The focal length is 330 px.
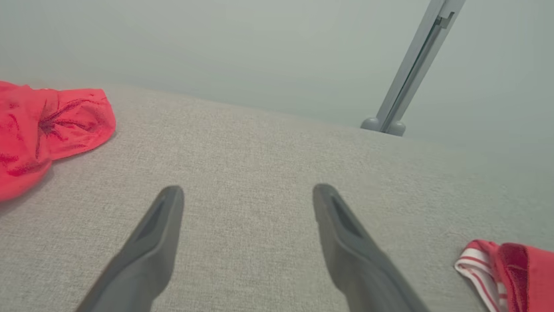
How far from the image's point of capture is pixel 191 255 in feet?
0.73

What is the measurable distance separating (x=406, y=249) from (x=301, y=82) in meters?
0.56

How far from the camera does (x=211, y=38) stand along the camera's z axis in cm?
70.1

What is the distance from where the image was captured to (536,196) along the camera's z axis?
41.7 cm

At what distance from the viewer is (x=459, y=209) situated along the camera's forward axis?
1.128 feet

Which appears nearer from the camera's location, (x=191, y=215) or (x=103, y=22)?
(x=191, y=215)

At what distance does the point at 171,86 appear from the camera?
0.76 m

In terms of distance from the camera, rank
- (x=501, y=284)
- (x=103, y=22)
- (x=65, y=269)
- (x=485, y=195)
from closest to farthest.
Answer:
(x=65, y=269)
(x=501, y=284)
(x=485, y=195)
(x=103, y=22)

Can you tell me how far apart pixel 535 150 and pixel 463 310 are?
2.975 ft

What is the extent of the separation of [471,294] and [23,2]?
0.87 m

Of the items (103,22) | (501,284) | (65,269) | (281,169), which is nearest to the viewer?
(65,269)

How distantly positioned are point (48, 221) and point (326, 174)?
244 millimetres

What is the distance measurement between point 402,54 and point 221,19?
16.04 inches

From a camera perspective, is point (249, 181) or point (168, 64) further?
point (168, 64)

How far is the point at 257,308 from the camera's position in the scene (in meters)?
0.21

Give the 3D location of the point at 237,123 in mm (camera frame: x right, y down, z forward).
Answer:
(-48, -39, 402)

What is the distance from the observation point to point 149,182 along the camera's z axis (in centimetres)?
27.1

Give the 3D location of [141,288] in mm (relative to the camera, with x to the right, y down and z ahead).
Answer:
(-31, 30, 73)

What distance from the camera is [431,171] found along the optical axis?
0.40m

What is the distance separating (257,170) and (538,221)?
0.30m

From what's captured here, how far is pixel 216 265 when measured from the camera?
0.22 metres

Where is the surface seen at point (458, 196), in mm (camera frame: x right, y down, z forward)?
(193, 44, 364)

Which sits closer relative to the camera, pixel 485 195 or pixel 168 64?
pixel 485 195
